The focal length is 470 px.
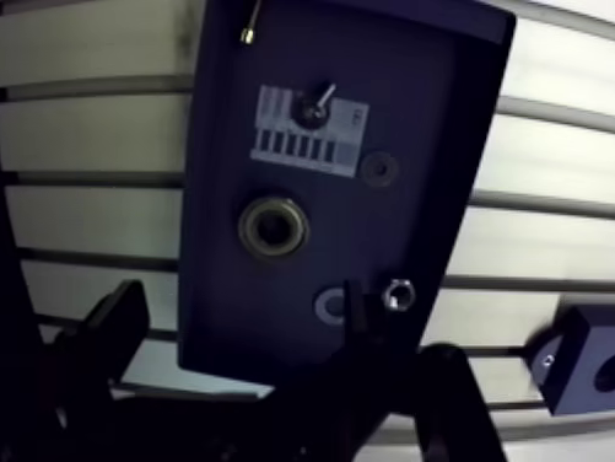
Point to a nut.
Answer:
(394, 294)

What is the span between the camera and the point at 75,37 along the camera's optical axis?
0.205 metres

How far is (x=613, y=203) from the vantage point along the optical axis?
226 millimetres

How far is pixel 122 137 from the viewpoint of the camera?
8.93 inches

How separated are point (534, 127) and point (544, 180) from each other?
30mm

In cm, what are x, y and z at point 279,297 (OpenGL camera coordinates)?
(-1.5, -3.6, -25.4)

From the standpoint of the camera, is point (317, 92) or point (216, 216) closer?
point (317, 92)

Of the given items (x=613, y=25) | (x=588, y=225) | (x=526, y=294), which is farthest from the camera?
(x=526, y=294)

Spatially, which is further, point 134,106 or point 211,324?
point 211,324

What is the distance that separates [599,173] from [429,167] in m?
0.101

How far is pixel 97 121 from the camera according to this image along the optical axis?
22.4cm

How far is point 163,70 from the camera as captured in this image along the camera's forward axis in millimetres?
212

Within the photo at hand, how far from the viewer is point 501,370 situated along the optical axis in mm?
279

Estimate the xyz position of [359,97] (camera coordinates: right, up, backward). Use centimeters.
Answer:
(2.3, 6.1, -20.8)

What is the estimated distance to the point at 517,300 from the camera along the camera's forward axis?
0.841 feet

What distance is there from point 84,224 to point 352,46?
175 millimetres

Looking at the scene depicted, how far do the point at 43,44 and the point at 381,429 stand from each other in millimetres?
318

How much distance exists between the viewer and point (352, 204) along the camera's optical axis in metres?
0.230
